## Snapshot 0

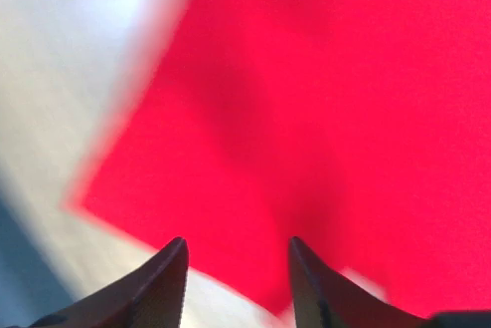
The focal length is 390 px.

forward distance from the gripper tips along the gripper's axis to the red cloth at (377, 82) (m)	0.084
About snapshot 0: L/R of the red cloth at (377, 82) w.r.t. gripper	right
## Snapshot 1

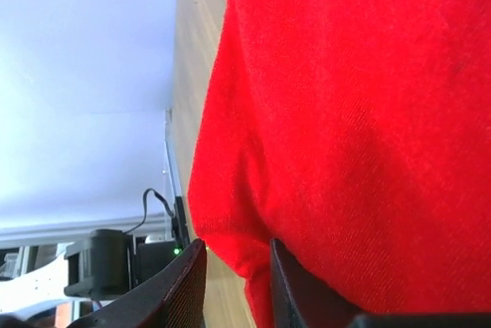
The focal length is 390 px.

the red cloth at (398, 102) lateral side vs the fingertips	right
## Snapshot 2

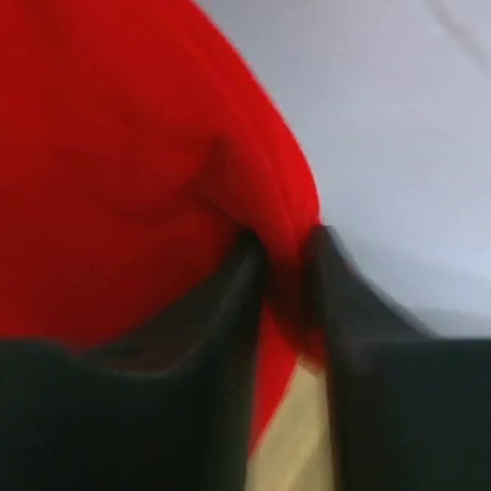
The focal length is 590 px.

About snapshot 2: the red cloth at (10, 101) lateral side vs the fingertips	left
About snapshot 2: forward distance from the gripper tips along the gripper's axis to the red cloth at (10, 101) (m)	0.017
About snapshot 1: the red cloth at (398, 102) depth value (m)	0.091
